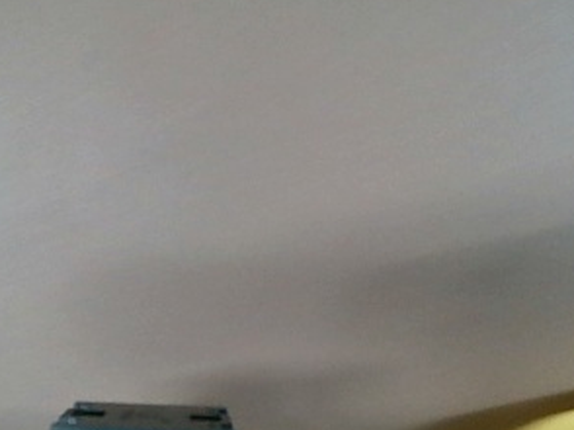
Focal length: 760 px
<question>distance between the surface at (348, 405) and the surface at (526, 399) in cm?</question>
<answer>4.9 cm</answer>
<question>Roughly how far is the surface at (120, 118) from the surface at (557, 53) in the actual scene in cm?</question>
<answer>12.3 cm</answer>
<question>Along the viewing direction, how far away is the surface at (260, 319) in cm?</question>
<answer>21.0 cm</answer>
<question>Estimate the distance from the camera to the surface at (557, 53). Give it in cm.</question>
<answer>21.9 cm</answer>
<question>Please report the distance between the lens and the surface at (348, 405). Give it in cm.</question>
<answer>21.1 cm</answer>
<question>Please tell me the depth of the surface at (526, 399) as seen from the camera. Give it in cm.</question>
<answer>21.6 cm</answer>
